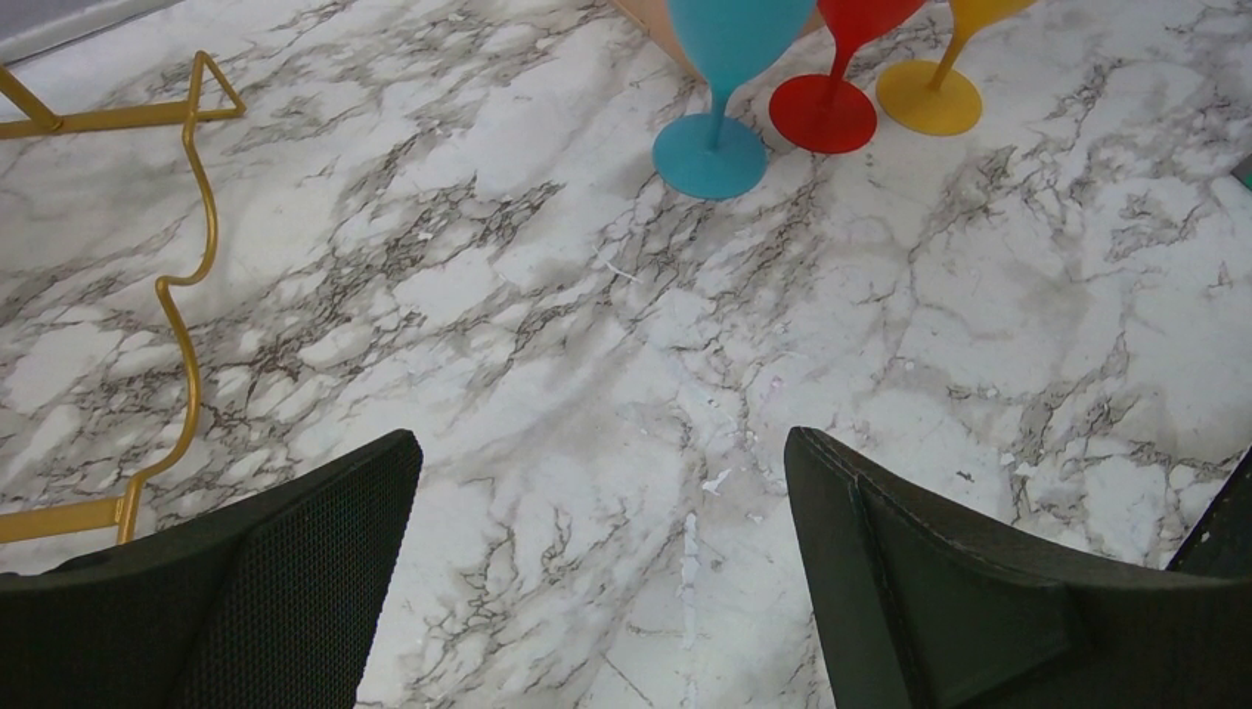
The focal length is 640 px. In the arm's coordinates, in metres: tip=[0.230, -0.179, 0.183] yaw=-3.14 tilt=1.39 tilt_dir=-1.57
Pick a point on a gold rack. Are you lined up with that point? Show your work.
Gold rack: at (98, 513)
Spot straight below the gripper: (606, 583)
Offset right in the picture: about -0.217 m
Offset up in the picture: about 0.020 m
Picture right, in the arm's axes = (cos(yaw), sin(yaw)) = (cos(-3.14), sin(-3.14)) = (-1.000, -0.002)
Picture up, in the arm's axes = (-sin(yaw), cos(yaw)) = (0.002, -1.000)
Move = offset right * picture right + offset up * picture up = -0.217 * (-1.000, -0.002) + 0.020 * (0.002, -1.000) = (0.217, -0.020) m
Goal = tip + move = (0.230, -0.179) + (0.217, -0.020) = (0.447, -0.199) m
Length of the move = sqrt(0.217^2 + (-0.020)^2) = 0.218 m
Lined up (within 0.02 m)? 0.218 >= 0.02, so no
